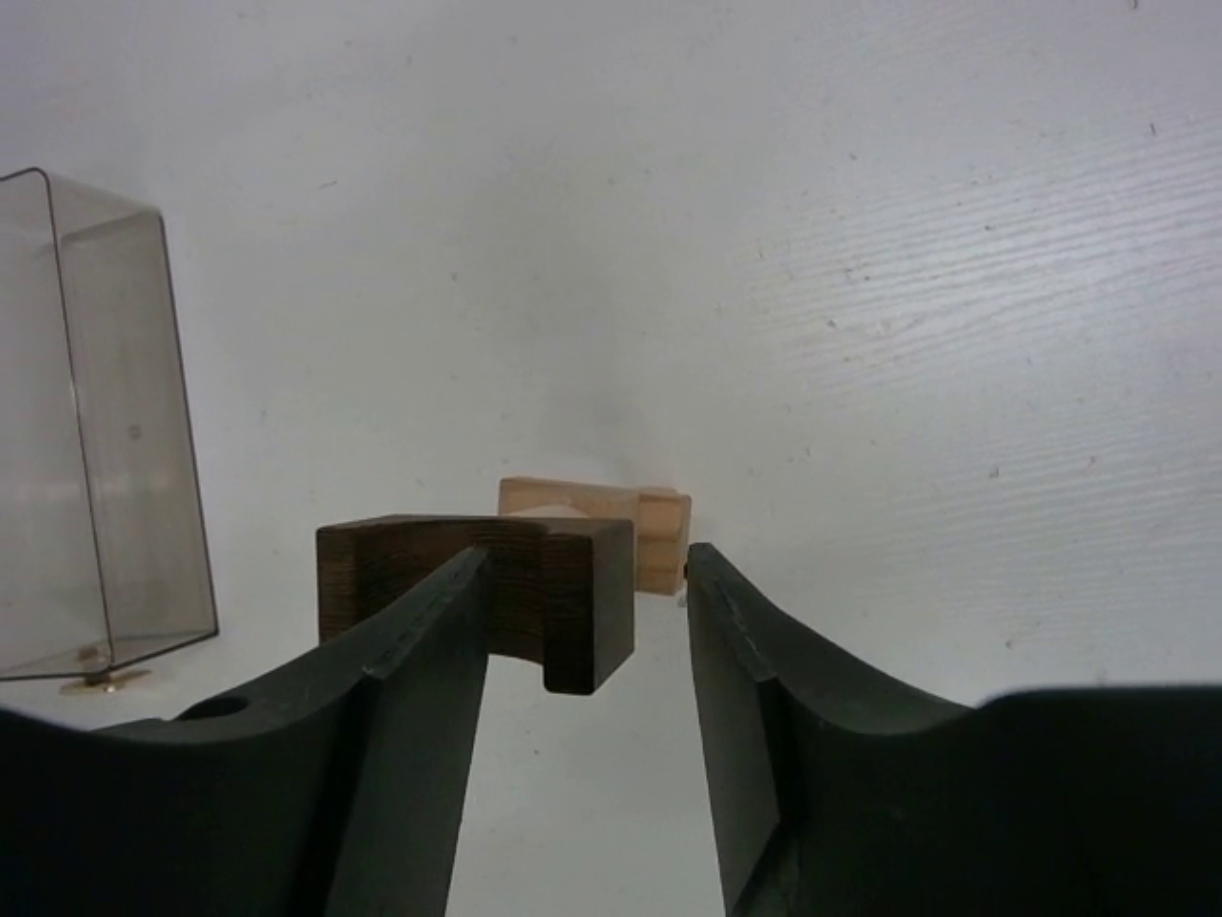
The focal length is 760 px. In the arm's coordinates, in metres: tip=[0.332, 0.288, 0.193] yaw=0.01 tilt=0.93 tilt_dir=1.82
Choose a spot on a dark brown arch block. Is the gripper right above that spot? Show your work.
Dark brown arch block: at (518, 583)
Spot straight below the gripper: (588, 561)
Error right in the picture ~ -0.012 m
Error up in the picture ~ -0.004 m
Picture right, in the arm's axes = (cos(yaw), sin(yaw)) = (cos(0.01), sin(0.01)) = (1.000, 0.010)
Picture up, in the arm's axes = (-sin(yaw), cos(yaw)) = (-0.010, 1.000)
Move = error right * picture right + error up * picture up = -0.012 * (1.000, 0.010) + (-0.004) * (-0.010, 1.000) = (-0.012, -0.004) m
New position = tip + move = (0.332, 0.288) + (-0.012, -0.004) = (0.320, 0.284) m
Length of the move = sqrt((-0.012)**2 + (-0.004)**2) = 0.013 m
Lined up (within 0.02 m)? 0.013 < 0.02, so yes
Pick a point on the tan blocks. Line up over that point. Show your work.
Tan blocks: at (659, 543)
Spot straight below the gripper: (588, 561)
Error right in the picture ~ -0.006 m (as if seen from straight overhead; perspective puts the point's pixel right of the landing spot)
Error up in the picture ~ -0.003 m
Picture right, in the arm's axes = (cos(yaw), sin(yaw)) = (cos(0.01), sin(0.01)) = (1.000, 0.010)
Picture up, in the arm's axes = (-sin(yaw), cos(yaw)) = (-0.010, 1.000)
Move = error right * picture right + error up * picture up = -0.006 * (1.000, 0.010) + (-0.003) * (-0.010, 1.000) = (-0.006, -0.003) m
New position = tip + move = (0.332, 0.288) + (-0.006, -0.003) = (0.326, 0.285) m
Length of the move = sqrt((-0.006)**2 + (-0.003)**2) = 0.007 m
Lined up already (within 0.02 m)? 0.007 < 0.02, so yes
